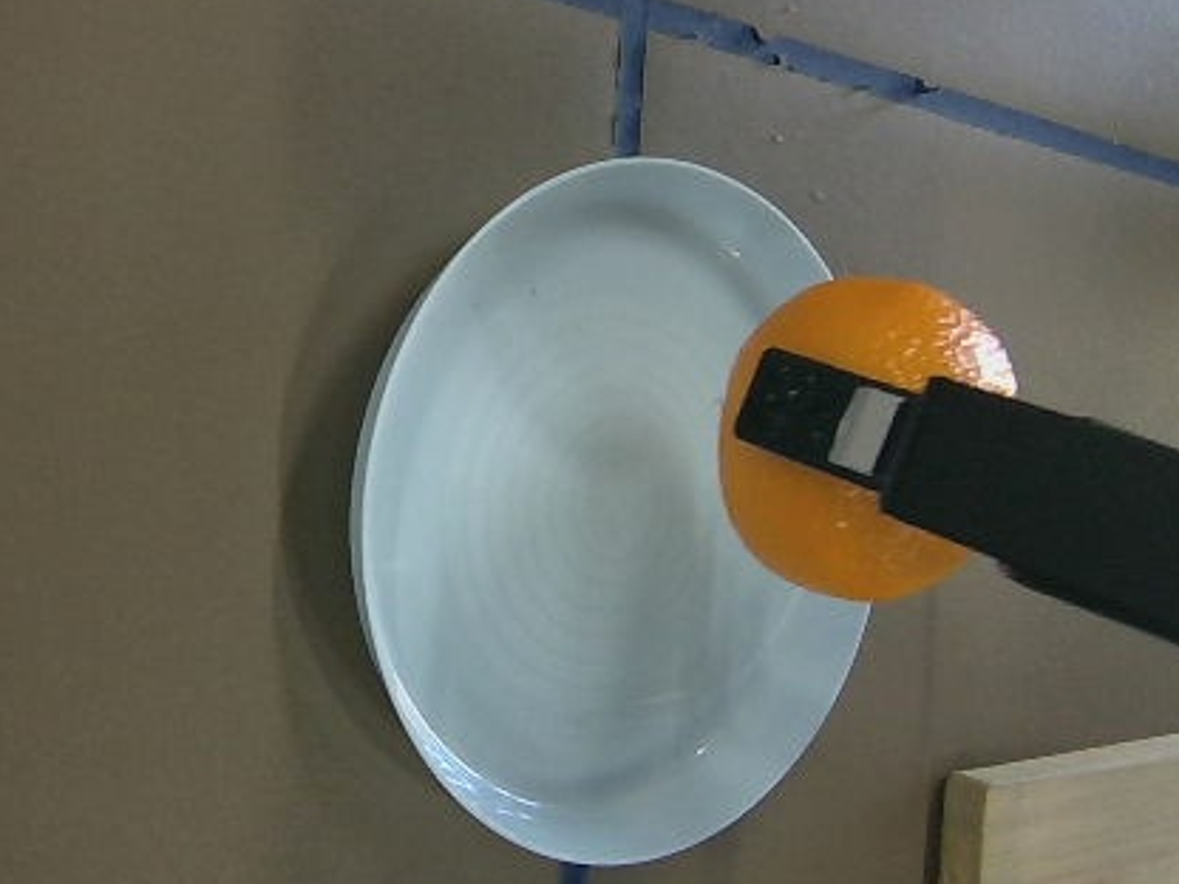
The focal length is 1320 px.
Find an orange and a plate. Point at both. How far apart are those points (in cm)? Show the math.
Orange: at (823, 528), depth ≈ 26.6 cm
Plate: at (607, 681), depth ≈ 37.0 cm
Offset across the image ≈ 6.2 cm
Depth offset = 37.0 − 26.6 = 10.4 cm
Total distance = √(offset across the image² + depth offset²) = √(6.2² + 10.4²) = 12.1 cm
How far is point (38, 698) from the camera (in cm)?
28.3
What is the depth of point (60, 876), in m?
0.287
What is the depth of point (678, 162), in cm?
35.6
